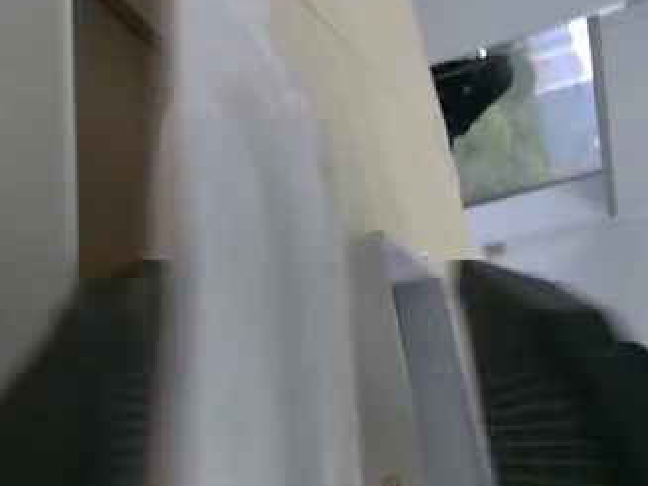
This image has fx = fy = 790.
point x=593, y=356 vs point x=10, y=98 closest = point x=593, y=356
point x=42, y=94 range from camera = 11.0 centimetres
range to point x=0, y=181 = 10.8 centimetres
